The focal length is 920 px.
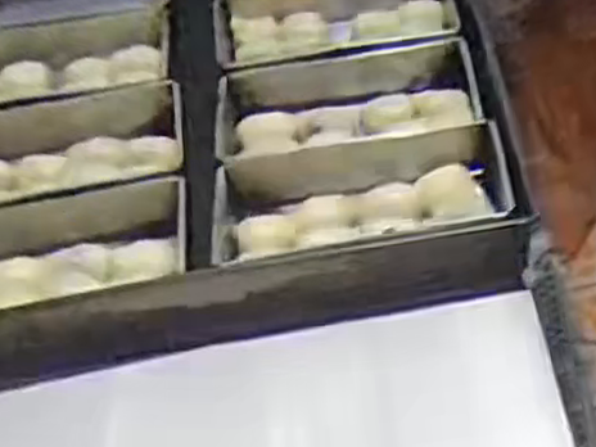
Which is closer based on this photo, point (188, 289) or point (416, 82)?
point (188, 289)

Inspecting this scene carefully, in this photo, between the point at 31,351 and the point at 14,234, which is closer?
the point at 31,351

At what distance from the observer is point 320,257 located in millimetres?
607

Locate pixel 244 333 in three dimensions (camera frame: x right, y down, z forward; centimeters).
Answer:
(-3.6, 7.5, 63.6)

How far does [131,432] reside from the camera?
64.8 cm

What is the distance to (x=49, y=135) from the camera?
2.589 ft

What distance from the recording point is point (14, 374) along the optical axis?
64.9 cm

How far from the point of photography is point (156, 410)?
2.118 ft

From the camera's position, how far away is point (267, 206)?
688mm

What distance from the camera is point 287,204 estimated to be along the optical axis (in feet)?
2.253

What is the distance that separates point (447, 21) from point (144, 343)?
1.280ft

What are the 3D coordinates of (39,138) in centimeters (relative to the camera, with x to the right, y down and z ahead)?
(-20.7, -6.8, 79.4)

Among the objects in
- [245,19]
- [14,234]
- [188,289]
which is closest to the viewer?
[188,289]

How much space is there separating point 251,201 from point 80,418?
7.52 inches

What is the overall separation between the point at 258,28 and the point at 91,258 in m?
0.274

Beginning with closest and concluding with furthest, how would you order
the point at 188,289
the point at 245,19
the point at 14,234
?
the point at 188,289 → the point at 14,234 → the point at 245,19

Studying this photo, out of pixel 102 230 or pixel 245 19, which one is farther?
pixel 245 19

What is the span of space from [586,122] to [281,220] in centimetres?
23.7

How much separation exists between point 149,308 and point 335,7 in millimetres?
380

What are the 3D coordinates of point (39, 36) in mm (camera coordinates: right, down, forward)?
(-217, -159, 839)

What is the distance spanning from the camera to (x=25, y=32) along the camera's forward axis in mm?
840

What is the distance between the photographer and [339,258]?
1.986 ft

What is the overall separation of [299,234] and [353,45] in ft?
0.645
